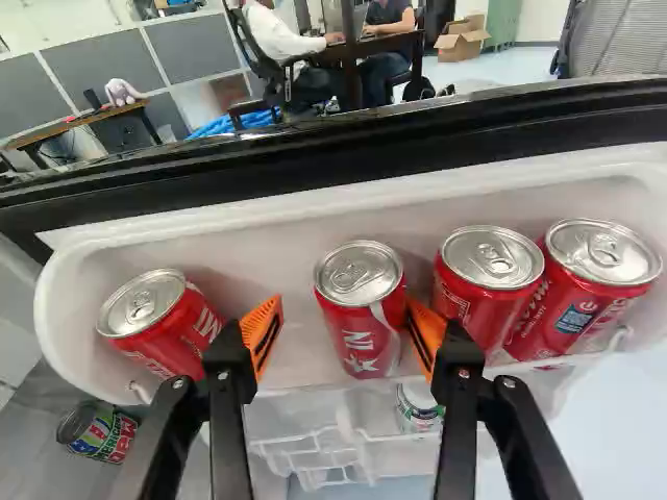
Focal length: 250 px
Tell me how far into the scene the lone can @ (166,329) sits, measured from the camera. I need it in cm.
15.1 cm
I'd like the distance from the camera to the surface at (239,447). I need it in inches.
3.5 in
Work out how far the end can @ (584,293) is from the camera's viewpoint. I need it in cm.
12.8 cm
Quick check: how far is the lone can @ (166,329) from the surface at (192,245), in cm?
5.6 cm
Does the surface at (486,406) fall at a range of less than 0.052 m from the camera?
no
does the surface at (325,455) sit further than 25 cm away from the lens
yes
